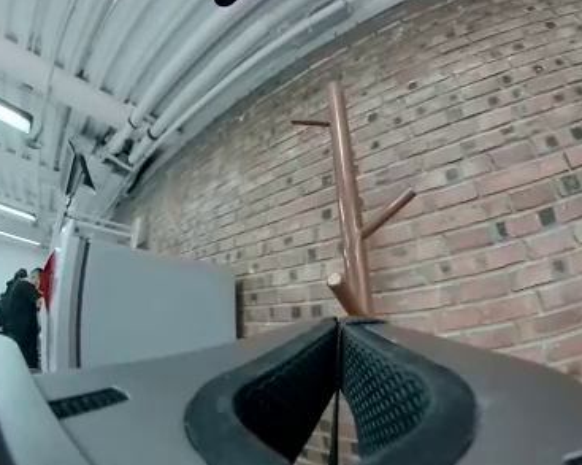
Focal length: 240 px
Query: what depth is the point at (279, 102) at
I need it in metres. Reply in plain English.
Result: Looking through the camera, the point at (279, 102) is about 1.10 m away.
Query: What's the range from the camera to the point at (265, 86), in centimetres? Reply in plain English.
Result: In camera coordinates, the point at (265, 86) has a depth of 124 cm.
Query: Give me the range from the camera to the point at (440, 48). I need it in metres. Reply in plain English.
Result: The point at (440, 48) sits 0.58 m from the camera.
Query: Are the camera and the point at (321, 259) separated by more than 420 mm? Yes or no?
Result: yes
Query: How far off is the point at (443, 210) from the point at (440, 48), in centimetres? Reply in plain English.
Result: The point at (440, 48) and the point at (443, 210) sit about 61 cm from each other.
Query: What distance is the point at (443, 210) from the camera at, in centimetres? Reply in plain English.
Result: The point at (443, 210) sits 53 cm from the camera.
